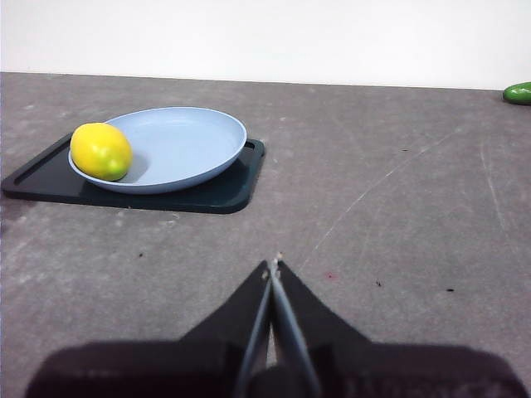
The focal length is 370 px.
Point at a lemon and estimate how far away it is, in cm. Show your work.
Pixel: (100, 148)
Edges: (92, 176), (109, 124)
Size in pixels = √((109 - 92)² + (176 - 124)²) = 55 px
Actual size ≈ 6.1 cm
Depth = focal length × actual size / size in pixels = 370 × 6.1 / 55 = 41.0 cm
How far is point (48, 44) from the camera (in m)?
0.772
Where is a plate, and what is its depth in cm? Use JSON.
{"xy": [183, 145], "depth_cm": 47.5}
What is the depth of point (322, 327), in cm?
8.5
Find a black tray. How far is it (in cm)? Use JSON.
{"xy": [46, 178], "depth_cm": 41.8}
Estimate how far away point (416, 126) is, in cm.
55.7
